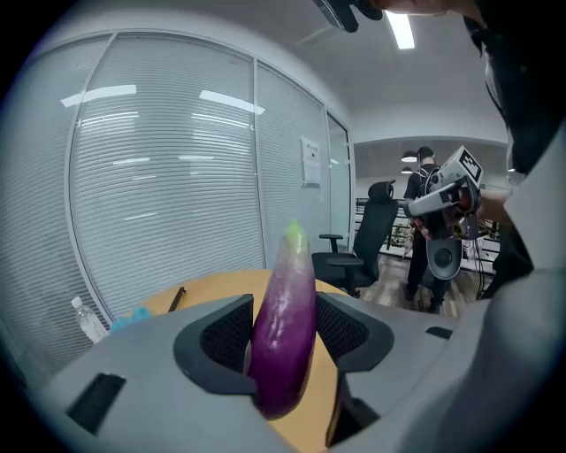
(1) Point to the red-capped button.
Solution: The camera can't see the red-capped button from here.
